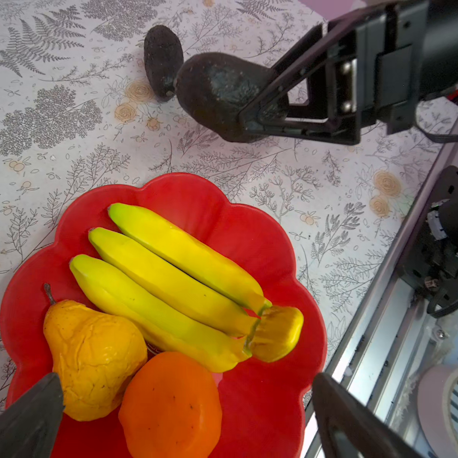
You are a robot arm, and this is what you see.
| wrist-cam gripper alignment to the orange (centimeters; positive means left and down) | (1.4, 7.9) |
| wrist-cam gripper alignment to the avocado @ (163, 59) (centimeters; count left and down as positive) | (3.6, -12.3) |
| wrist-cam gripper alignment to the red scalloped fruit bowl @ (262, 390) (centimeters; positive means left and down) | (-5.7, 11.6) |
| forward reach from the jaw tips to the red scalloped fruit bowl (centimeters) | 7.2 |
